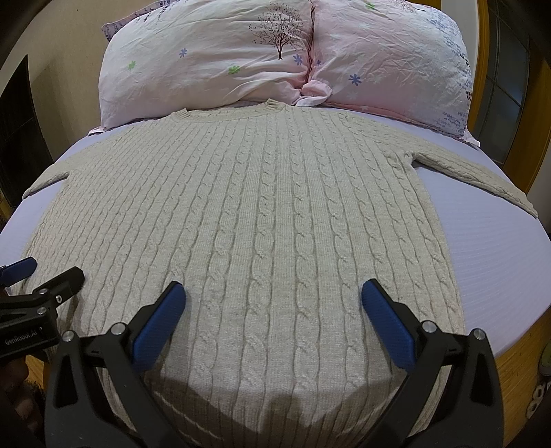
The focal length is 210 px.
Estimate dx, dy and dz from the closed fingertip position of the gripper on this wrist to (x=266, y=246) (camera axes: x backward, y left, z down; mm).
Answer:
(-10, 6, -23)

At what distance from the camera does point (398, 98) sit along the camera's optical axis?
1.114 ft

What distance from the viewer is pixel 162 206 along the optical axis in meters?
0.167

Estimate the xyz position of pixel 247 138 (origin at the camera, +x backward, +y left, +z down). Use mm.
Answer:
(-256, 35, -112)

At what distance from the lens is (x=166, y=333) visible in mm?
82

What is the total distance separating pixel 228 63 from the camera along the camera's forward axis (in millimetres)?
318

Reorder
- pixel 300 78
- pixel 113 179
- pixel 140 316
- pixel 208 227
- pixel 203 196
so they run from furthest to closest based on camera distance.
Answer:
pixel 300 78 > pixel 113 179 > pixel 203 196 > pixel 208 227 > pixel 140 316

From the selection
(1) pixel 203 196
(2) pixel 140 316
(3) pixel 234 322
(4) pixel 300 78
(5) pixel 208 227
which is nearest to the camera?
(2) pixel 140 316

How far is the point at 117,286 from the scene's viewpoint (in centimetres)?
11.2

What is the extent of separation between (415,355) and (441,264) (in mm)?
103

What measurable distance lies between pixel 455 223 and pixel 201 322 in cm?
23.9

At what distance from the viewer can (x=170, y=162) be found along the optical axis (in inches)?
8.70

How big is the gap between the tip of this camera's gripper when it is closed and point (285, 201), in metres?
0.069

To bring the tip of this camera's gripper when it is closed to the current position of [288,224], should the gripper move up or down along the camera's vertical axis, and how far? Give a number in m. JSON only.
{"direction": "up", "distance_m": 0.037}

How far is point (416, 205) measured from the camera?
0.163 metres

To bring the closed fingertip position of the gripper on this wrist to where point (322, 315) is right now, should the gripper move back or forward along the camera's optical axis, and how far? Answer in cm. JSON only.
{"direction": "back", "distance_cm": 2.3}

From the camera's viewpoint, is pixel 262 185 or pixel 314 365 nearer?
pixel 314 365

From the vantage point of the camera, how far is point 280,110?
0.344 metres

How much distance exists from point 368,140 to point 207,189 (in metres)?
0.223

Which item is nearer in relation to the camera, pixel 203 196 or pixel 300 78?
pixel 203 196

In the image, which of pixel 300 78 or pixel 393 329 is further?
pixel 300 78

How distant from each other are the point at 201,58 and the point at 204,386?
0.480 metres

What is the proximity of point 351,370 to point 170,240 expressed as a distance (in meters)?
0.143

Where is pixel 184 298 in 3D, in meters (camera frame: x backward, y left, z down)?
(-0.106, 0.051, 0.041)

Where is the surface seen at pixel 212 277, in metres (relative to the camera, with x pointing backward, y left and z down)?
(-0.122, 0.038, 0.032)

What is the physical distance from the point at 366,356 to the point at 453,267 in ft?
0.364

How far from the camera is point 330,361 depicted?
8.8cm
